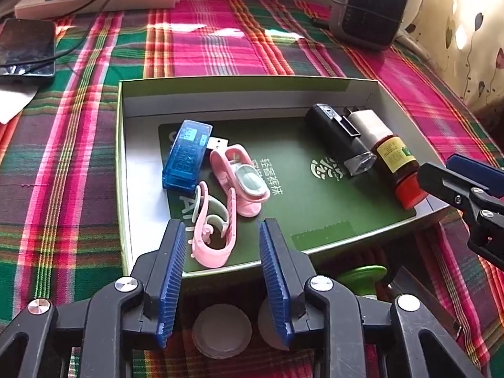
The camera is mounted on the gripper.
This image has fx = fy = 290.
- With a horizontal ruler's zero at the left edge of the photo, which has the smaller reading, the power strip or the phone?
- The phone
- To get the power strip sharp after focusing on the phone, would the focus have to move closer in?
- No
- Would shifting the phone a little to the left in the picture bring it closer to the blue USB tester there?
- No
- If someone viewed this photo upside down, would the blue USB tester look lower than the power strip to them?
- No
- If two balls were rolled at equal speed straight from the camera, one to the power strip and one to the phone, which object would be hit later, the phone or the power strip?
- The power strip
